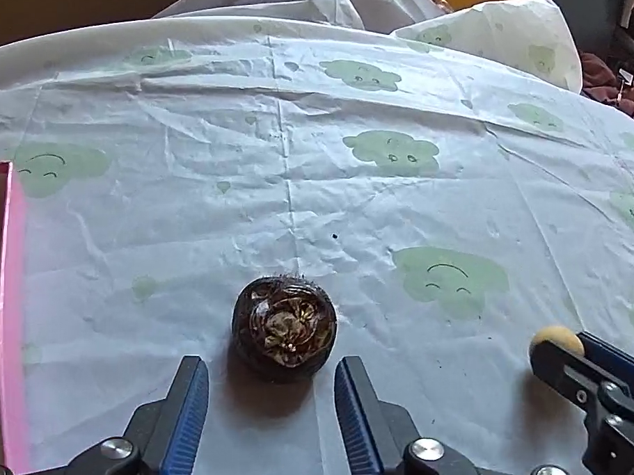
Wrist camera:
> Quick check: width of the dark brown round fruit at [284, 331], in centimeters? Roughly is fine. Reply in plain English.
The breadth of the dark brown round fruit at [284, 331] is about 4 cm.
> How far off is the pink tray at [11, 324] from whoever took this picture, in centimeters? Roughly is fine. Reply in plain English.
The distance from the camera to the pink tray at [11, 324] is 15 cm.
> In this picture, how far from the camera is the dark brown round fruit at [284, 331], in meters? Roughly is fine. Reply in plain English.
Looking through the camera, the dark brown round fruit at [284, 331] is about 0.16 m away.
